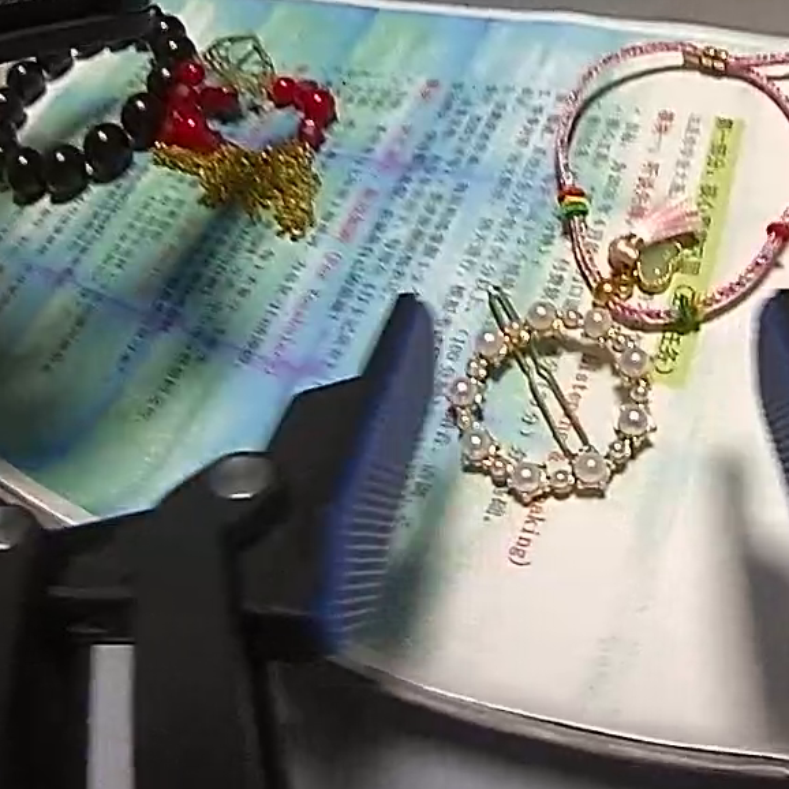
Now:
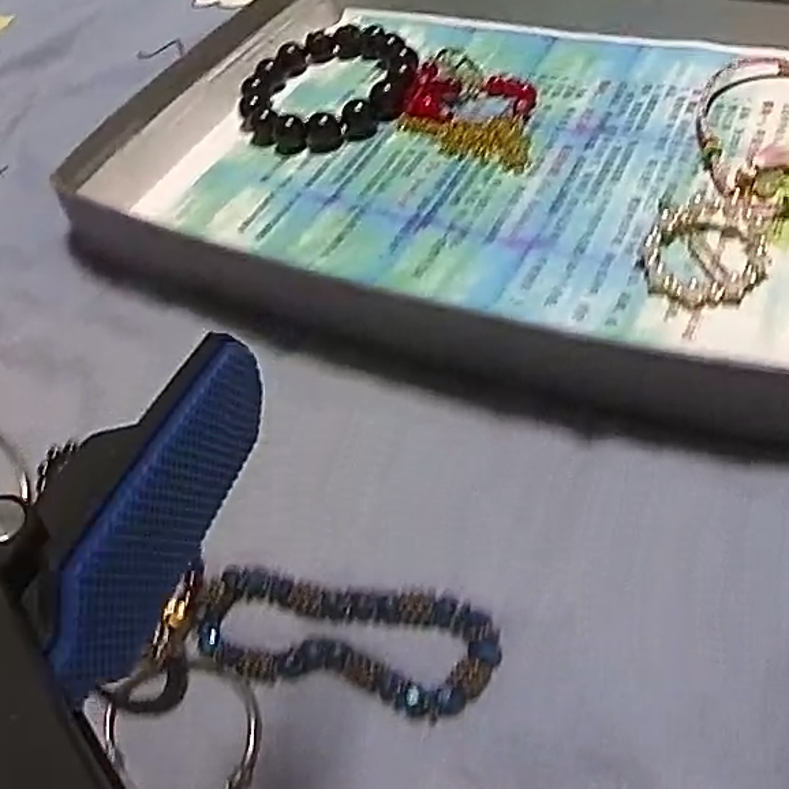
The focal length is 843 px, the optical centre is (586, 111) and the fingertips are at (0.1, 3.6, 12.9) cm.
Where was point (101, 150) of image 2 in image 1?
out of view
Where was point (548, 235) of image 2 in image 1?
[325, 353]
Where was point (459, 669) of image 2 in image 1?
out of view
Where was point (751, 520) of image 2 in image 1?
out of view
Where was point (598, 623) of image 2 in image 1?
out of view
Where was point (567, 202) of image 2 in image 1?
[357, 293]
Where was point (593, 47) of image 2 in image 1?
[423, 22]
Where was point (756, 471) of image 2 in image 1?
out of view
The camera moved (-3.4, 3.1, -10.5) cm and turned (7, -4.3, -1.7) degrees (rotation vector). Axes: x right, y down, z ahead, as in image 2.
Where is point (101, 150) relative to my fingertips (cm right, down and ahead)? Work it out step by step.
In image 1: out of view, so can't triangulate
Estimated depth ≈ 29.4 cm
Right of the camera ≈ -19.2 cm
Down from the camera ≈ 1.5 cm
Offset = (right, down, depth) − fingertips = (-19.2, 1.5, 29.4) − (0.1, 3.6, 12.9) = (-19.3, -2.1, 16.5) cm
Would closing now pinch that exact spot? no
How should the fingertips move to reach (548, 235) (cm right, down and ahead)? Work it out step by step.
In image 1: (325, 353)
Lens distortion: large, but it has little effect on this depth
With the camera's turn undone = (325, 353) rotated by (-7, 4.3, 1.7) degrees = (375, 455)
Parallax in y = 455 − 235 = 220 px
Pixels from centre = 455 − 111 = 344 px
Depth = (focal length × move down − pixels from centre × move ahead) ÷ parallax = (843 × 3.1 − 344 × (-10.5)) ÷ 220 = (2613.3 − (-3612)) ÷ 220 = 6225.3 ÷ 220 = 28.3 cm
Right of the camera = (x − centre x) × depth ÷ focal length = (548 − 586) × 28.3 ÷ 843 = -1.3 cm
Down from the camera = (y − centre y) × depth ÷ focal length = (235 − 111) × 28.3 ÷ 843 = 4.2 cm
Offset = (right, down, depth) − fingertips = (-1.3, 4.2, 28.3) − (0.1, 3.6, 12.9) = (-1.4, 0.6, 15.4) cm
Would closing now pinch that exact spot? no
